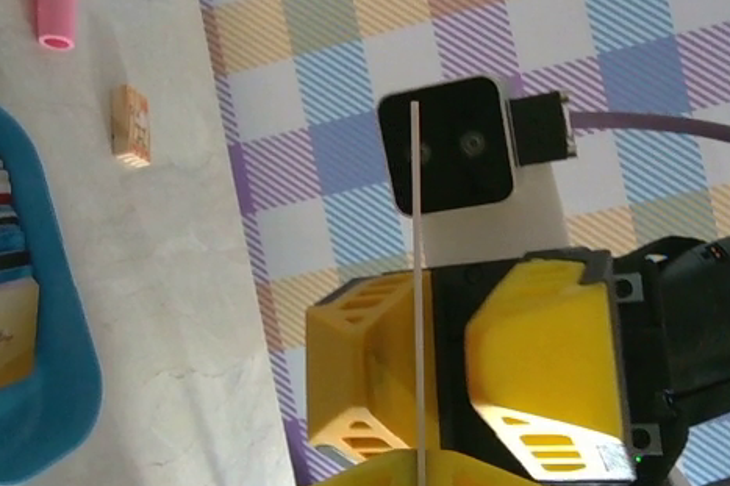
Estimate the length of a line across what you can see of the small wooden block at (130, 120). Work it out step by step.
Real span ≈ 6.6 cm
Edges: (130, 86), (130, 164)
Apparent span = 164 − 86 = 78 px
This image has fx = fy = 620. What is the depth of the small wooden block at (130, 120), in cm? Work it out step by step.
Distance from the camera = focal length × real span / apparent span = 620 × 6.6 / 78 = 52.5 cm
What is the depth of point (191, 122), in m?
0.618
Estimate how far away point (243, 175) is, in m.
0.767
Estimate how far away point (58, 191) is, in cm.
40.9
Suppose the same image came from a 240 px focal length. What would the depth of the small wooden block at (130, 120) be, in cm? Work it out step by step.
Distance from the camera = focal length × real span / apparent span = 240 × 6.6 / 78 = 20.3 cm
